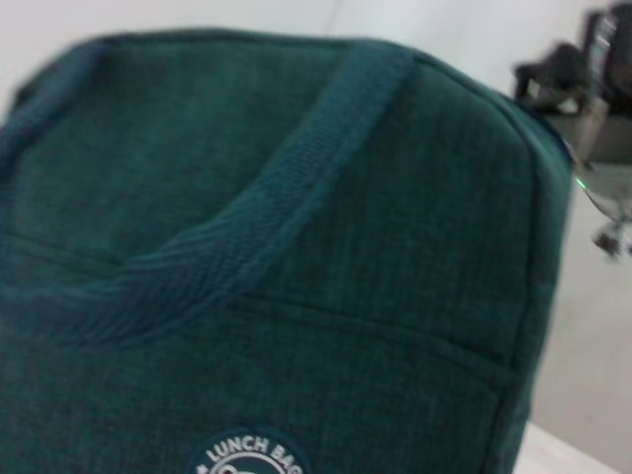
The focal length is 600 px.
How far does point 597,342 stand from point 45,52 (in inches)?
60.27

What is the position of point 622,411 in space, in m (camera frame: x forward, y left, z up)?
(1.557, -0.802, -0.440)

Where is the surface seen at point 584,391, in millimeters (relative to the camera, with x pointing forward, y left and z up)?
(1582, -714, -395)

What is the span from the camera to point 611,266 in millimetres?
1559

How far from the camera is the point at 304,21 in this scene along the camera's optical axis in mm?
641

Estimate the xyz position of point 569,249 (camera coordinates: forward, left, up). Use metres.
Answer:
(1.595, -0.683, -0.024)

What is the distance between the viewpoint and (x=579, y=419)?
1584 mm

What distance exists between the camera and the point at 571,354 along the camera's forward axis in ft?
5.224

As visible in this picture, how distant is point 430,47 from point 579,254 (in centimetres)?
91.2

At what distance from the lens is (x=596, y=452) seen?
1.571 metres

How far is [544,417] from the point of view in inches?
63.44

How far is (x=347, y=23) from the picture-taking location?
2.318ft

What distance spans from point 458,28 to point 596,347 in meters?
1.003

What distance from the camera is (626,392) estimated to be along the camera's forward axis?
155.5 centimetres

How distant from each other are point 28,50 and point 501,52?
3.231 ft

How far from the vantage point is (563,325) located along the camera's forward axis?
62.98 inches
